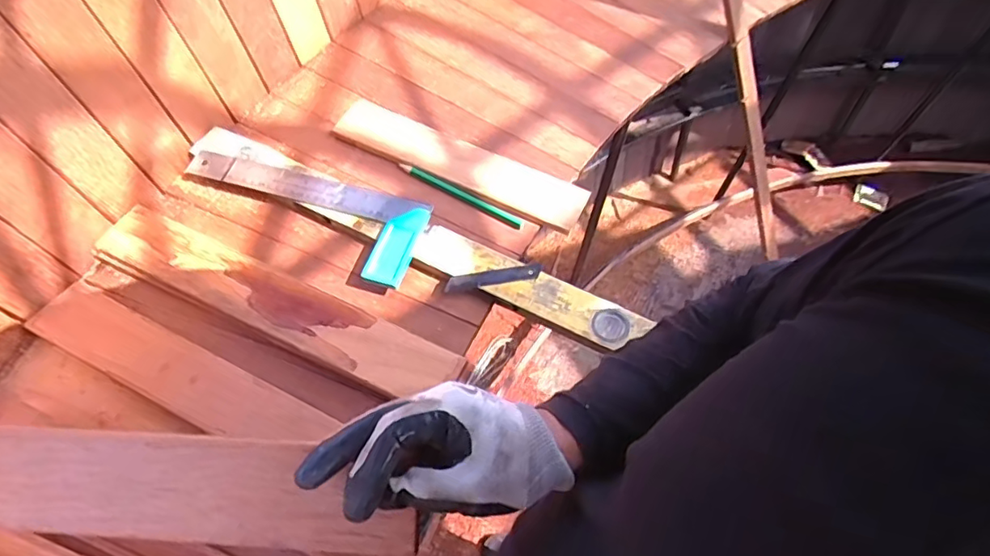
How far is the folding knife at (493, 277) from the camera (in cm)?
59.3
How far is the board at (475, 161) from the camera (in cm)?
68.9
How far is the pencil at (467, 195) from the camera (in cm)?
66.4
